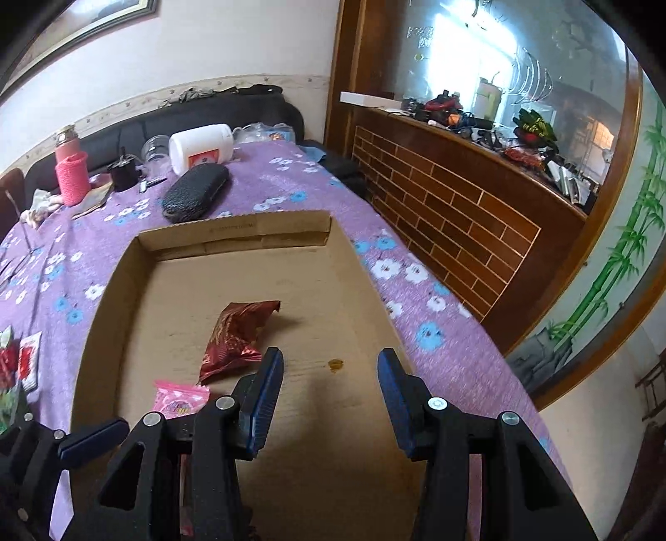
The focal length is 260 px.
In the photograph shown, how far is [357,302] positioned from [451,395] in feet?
0.337

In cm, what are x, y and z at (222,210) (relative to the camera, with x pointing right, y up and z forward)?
(-13.6, 9.8, 29.6)

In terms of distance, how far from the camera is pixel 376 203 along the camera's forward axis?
1.082 metres

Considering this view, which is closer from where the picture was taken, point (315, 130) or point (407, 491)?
point (407, 491)

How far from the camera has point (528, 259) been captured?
0.563 meters

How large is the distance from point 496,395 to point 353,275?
15.3 cm

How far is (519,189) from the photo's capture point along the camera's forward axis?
20.13 inches

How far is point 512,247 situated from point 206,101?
1572 millimetres

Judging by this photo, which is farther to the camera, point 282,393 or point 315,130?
point 315,130

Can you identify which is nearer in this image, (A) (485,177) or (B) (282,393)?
(B) (282,393)

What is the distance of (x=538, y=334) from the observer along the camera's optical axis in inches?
26.65

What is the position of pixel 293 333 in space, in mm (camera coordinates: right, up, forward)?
(-26, -34, 186)

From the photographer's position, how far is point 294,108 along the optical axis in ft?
4.065

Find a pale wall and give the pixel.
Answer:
(208, 42)

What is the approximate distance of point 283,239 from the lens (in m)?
0.250

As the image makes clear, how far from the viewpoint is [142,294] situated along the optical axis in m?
0.194

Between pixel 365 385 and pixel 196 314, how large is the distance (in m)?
0.142

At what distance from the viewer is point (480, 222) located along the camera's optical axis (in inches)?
25.98
